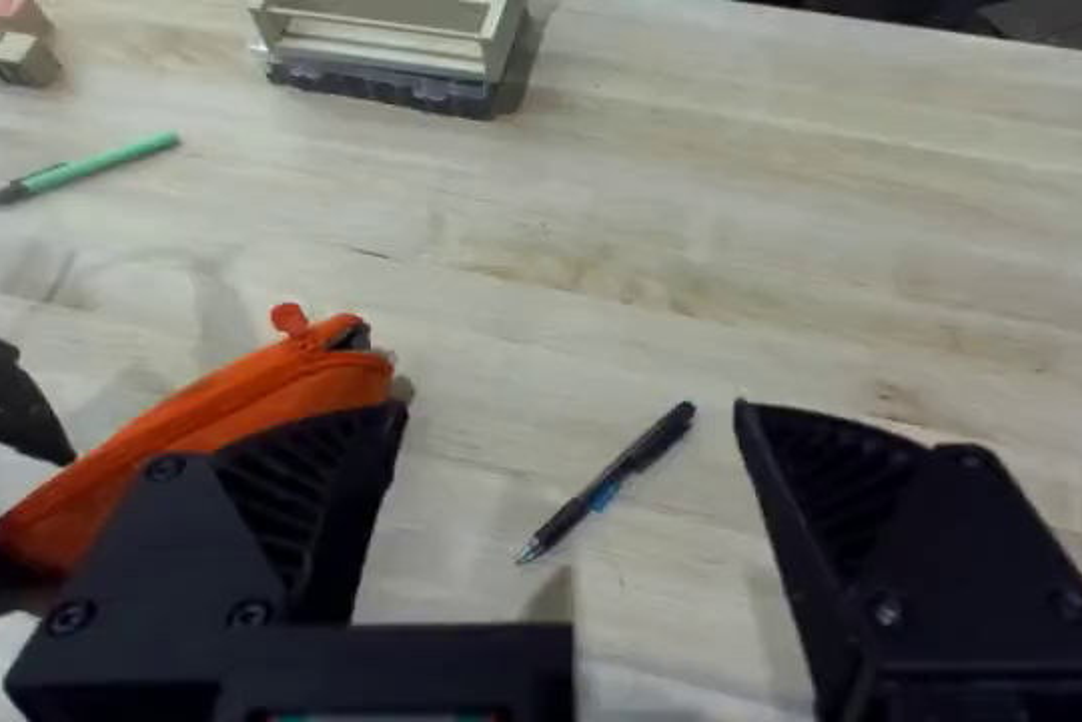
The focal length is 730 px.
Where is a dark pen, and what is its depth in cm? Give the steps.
Position in the image: (614, 478)
Edge pixels: (518, 562), (694, 408)
Size in the image = √((694 − 518)² + (562 − 408)²) = 234 px
Real size ≈ 14.3 cm
Depth = focal length × real size / size in the image = 730 × 14.3 / 234 = 44.6 cm
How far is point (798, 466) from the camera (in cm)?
14.8
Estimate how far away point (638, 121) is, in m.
0.576
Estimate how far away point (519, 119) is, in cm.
57.9
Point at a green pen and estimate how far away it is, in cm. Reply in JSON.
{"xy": [87, 165], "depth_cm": 55.8}
